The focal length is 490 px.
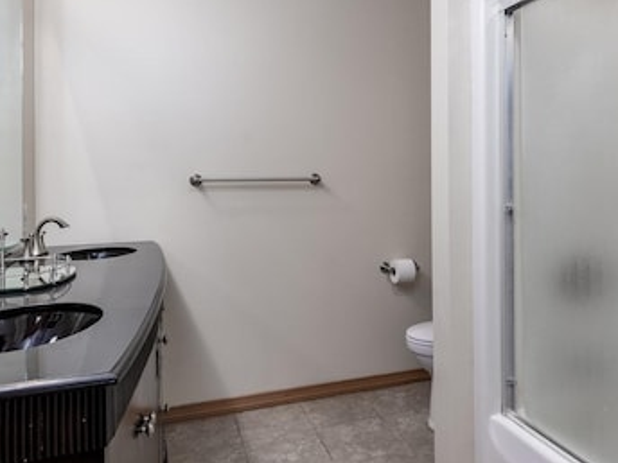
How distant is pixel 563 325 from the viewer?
144cm

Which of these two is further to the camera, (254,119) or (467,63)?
(254,119)

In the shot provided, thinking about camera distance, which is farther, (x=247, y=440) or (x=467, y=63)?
(x=247, y=440)

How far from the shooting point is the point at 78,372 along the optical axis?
0.79 meters

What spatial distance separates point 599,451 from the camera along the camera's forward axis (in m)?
1.31

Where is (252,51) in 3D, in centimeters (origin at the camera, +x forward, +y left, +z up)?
(237, 27, 90)

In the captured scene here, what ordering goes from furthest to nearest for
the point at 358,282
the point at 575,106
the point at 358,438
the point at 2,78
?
the point at 358,282 > the point at 358,438 > the point at 2,78 > the point at 575,106

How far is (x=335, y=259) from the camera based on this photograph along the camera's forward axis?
259 cm

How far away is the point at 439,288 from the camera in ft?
5.49

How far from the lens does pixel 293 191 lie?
250 centimetres

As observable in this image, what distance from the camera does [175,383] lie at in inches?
96.3

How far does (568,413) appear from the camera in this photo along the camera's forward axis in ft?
4.63

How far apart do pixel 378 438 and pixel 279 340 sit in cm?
66

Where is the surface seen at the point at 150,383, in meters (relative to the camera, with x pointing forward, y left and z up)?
(1.28, 0.38, -0.36)

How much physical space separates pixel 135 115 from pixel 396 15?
1.45 metres

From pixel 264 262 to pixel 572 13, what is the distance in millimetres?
1723

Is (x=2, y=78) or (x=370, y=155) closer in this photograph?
(x=2, y=78)

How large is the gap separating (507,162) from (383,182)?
3.69 feet

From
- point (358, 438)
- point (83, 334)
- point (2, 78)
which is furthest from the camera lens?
point (358, 438)

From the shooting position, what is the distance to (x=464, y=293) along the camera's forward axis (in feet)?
5.33

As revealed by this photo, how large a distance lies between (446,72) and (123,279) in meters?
1.18

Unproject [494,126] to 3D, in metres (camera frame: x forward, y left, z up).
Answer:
(1.51, -0.60, 0.34)

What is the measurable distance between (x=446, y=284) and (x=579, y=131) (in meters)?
0.63
